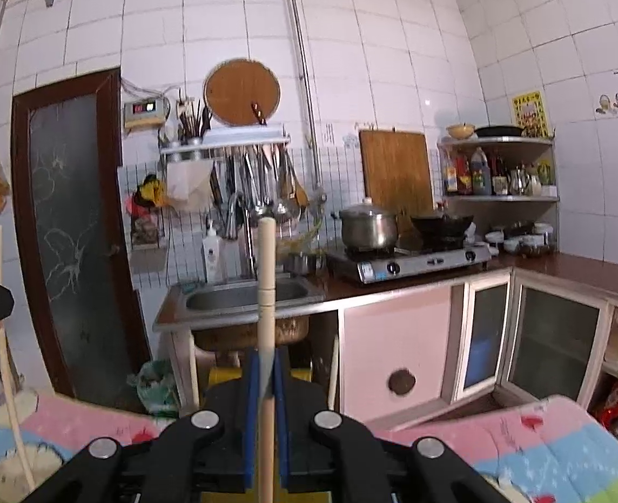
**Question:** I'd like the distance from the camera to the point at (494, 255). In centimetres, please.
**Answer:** 157.6 centimetres

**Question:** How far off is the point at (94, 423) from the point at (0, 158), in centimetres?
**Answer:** 163.2 centimetres

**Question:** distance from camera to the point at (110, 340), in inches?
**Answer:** 57.0 inches

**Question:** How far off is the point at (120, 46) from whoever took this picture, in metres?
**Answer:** 1.271 metres

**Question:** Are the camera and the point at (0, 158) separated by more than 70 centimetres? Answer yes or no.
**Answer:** yes

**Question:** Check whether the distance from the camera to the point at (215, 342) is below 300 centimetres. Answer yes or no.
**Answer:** yes

